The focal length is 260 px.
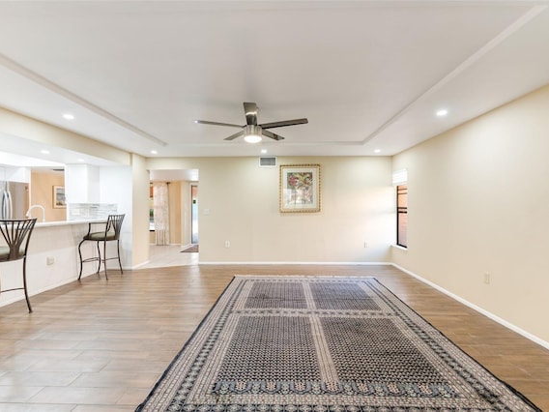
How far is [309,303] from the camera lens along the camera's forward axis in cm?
332

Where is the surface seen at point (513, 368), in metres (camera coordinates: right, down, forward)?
(1.85, 1.26, 1.97)

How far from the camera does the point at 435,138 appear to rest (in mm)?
3976

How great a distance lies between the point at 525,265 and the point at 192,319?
3467 millimetres

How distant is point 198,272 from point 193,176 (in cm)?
381

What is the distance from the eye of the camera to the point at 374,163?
5.60 meters

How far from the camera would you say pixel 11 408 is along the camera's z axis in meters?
1.64

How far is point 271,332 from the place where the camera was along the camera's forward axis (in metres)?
2.54

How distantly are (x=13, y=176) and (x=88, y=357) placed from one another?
5381mm

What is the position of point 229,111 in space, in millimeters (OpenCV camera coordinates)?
(-530, -1112, 3056)

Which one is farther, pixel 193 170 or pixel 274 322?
pixel 193 170

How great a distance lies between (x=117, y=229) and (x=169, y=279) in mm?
1377

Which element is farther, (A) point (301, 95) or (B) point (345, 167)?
(B) point (345, 167)

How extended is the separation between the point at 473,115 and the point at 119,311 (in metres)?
4.83

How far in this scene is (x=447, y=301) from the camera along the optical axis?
11.2ft

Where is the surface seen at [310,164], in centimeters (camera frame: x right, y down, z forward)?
(79, -89, 561)

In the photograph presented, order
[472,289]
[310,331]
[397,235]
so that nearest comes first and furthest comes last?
[310,331] < [472,289] < [397,235]

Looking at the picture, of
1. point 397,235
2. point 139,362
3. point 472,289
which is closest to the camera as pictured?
point 139,362

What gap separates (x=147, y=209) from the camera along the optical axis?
587 cm

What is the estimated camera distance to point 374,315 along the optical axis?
292 cm

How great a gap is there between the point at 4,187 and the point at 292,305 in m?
5.85

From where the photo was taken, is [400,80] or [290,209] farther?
[290,209]

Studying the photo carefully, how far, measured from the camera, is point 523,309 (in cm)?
252
